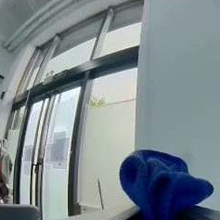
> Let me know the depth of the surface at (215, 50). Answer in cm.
Estimated at 96.4 cm.
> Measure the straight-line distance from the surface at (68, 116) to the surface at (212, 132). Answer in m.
Roughly 1.907 m in a straight line.
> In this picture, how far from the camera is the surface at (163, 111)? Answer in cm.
The surface at (163, 111) sits about 101.8 cm away.
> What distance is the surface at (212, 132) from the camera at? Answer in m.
It's roughly 0.751 m from the lens.
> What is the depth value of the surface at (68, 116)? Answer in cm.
It's roughly 216.6 cm from the lens.
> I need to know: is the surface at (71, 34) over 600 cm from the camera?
No.
